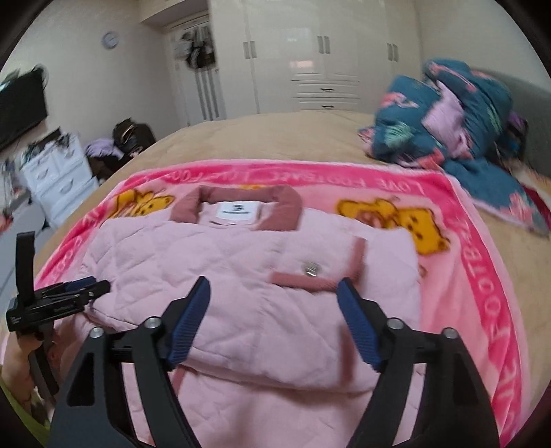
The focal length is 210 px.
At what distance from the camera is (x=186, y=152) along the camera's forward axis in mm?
839

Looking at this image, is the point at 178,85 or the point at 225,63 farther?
the point at 178,85

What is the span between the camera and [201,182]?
0.523 m

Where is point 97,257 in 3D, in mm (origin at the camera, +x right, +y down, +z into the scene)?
(-287, 51, 252)

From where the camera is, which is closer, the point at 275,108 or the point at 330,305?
the point at 330,305

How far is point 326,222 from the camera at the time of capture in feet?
1.051

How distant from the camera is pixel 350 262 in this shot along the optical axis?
0.194 meters

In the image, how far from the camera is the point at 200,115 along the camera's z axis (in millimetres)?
2807

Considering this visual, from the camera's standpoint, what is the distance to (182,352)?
6.9 centimetres

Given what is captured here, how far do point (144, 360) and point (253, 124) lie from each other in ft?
4.092

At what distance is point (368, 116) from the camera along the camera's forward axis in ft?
3.774

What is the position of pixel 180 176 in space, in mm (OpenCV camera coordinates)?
(-268, -145, 556)

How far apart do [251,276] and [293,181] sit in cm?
32.1

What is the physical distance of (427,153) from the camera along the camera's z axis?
47.8cm

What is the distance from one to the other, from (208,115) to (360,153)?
2893mm

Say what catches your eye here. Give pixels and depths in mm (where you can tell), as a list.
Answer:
- pink cartoon blanket (482,275)
- pale pink quilted jacket (240,275): 205 mm

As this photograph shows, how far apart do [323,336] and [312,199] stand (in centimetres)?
30.6

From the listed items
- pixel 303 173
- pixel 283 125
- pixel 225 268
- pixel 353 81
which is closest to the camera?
pixel 225 268
